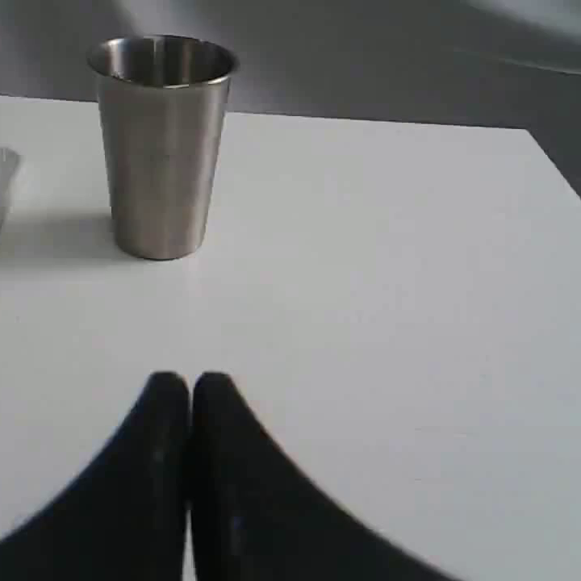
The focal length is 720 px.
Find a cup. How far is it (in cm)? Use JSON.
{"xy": [160, 152], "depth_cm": 41.1}
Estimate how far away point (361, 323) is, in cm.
42.6
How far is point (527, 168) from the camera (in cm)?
61.1
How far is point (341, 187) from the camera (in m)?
0.57
